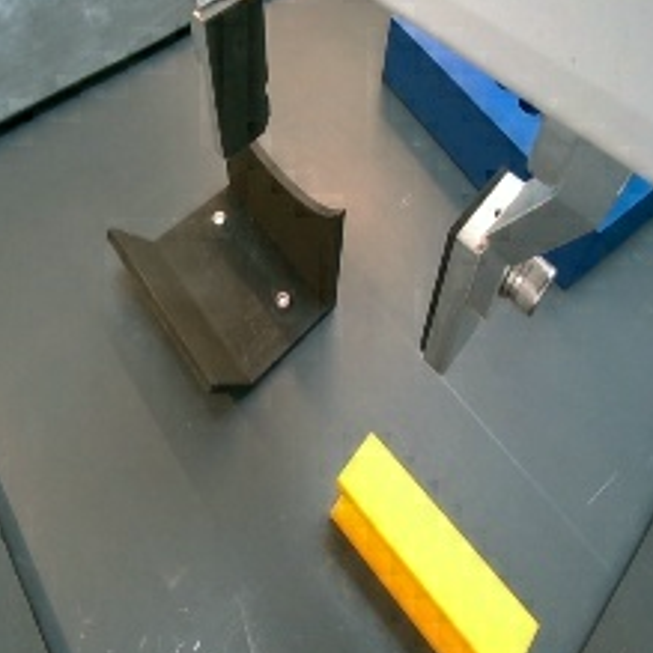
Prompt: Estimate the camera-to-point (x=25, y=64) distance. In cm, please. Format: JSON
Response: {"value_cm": 38.8}

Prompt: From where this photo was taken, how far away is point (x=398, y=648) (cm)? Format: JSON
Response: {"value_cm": 24.9}

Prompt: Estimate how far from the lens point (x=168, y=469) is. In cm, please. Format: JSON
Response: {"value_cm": 27.9}

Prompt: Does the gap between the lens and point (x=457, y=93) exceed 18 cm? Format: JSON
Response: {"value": true}

